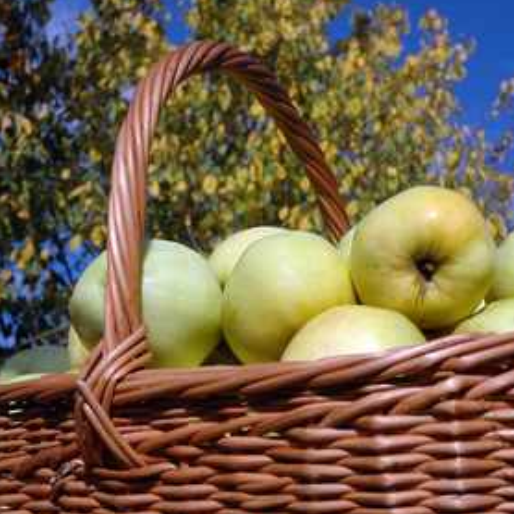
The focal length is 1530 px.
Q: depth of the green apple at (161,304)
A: 87.6cm
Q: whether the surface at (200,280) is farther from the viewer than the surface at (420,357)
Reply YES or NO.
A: YES
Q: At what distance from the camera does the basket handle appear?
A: 83.0cm
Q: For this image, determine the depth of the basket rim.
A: 74.1cm
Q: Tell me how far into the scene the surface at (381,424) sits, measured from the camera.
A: 74.2cm
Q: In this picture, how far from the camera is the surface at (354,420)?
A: 74.6cm
